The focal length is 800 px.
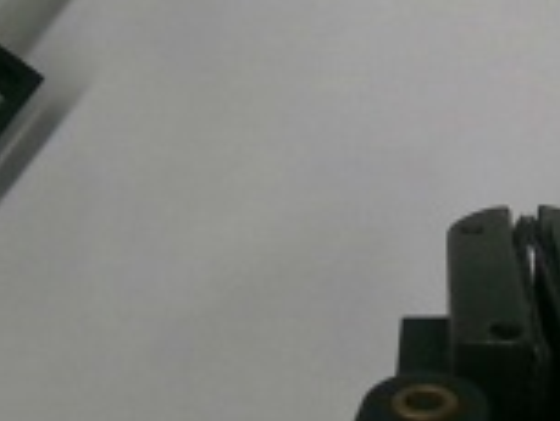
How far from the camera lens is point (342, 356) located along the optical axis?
136 millimetres

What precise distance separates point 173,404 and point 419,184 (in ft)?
0.185

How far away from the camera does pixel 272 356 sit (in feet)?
0.454

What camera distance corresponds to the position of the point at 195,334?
0.142m

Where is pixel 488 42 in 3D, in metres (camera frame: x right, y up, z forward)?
(0.038, 0.031, 0.142)

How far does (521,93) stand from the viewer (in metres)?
0.139

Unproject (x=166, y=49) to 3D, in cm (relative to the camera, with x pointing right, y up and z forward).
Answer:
(-2.0, 2.9, 15.4)

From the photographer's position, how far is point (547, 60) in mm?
139

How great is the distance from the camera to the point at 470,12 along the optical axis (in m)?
0.144

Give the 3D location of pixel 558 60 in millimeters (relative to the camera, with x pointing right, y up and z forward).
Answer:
(51, 28, 139)

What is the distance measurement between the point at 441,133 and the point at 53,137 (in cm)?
7.0

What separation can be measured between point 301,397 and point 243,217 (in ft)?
0.108

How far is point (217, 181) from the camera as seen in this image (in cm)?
14.7

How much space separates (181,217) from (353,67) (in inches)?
1.61

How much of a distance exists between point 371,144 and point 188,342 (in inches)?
1.84

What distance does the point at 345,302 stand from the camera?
0.138m

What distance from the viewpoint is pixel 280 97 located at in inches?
5.81
